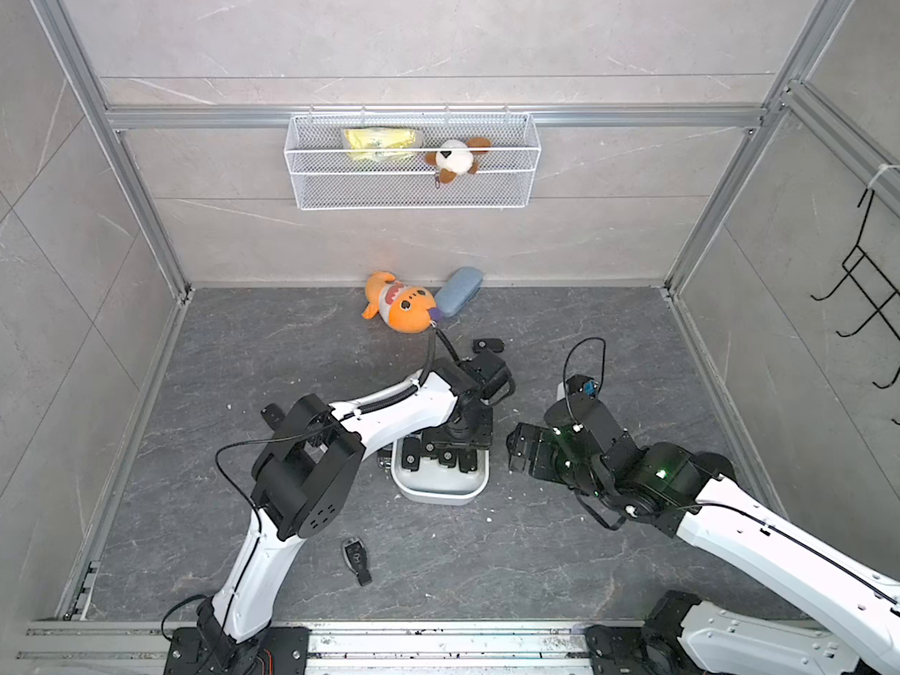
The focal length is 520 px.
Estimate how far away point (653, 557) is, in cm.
83.9
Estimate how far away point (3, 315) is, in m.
0.730
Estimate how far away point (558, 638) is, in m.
0.770
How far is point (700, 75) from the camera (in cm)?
90.3
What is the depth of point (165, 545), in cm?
85.7
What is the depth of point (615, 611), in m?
0.792
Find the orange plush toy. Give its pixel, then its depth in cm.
(409, 309), 107.2 cm
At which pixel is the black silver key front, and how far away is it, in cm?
(355, 552), 83.4 cm
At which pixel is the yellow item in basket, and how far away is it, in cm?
(362, 144), 85.5 cm
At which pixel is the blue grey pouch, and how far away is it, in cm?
(461, 284), 120.1 cm
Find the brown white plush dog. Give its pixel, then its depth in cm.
(454, 157), 87.2 cm
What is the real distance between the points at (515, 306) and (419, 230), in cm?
28.2
